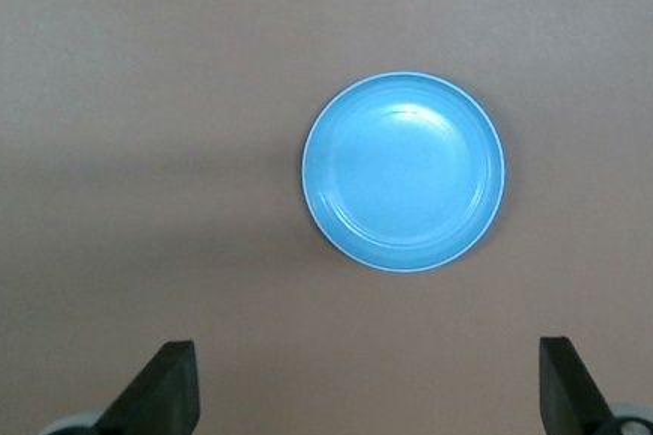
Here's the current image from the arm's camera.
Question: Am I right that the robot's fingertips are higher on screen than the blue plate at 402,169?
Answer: No.

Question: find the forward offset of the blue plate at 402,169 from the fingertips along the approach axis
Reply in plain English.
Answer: The blue plate at 402,169: 42.1 centimeters.

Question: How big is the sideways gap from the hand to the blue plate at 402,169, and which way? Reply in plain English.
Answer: Roughly 0.9 centimeters right for the blue plate at 402,169.

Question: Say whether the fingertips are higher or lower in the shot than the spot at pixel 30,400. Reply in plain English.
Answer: The fingertips are higher in the shot.

